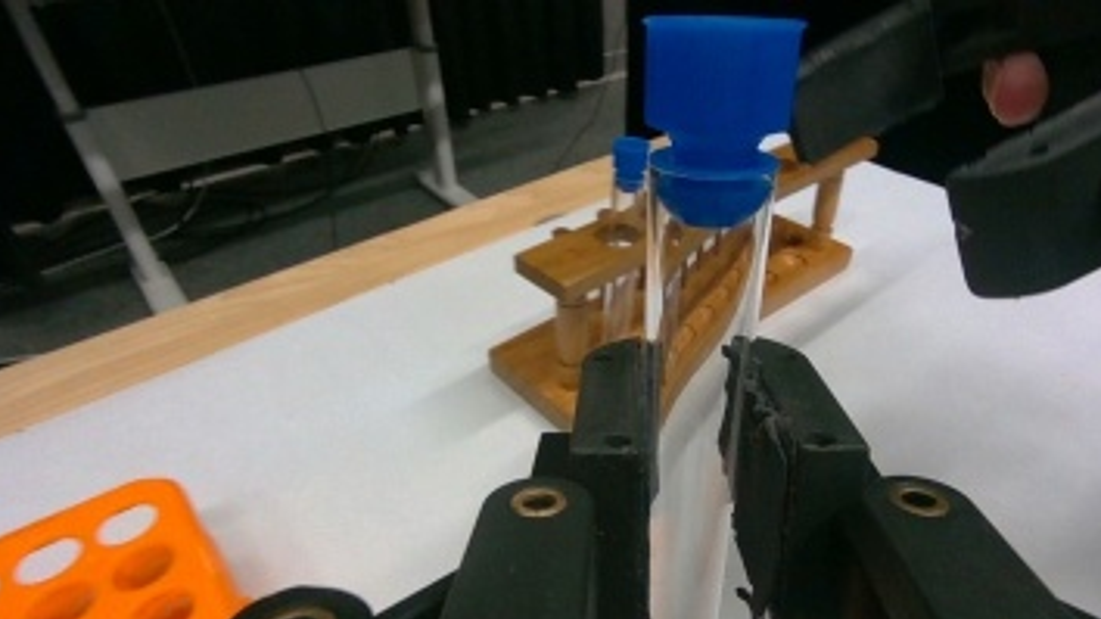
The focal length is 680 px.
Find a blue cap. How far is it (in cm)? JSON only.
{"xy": [723, 57], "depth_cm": 5.6}
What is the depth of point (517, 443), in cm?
32.5
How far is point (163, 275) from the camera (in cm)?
151.6
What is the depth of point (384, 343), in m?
0.384
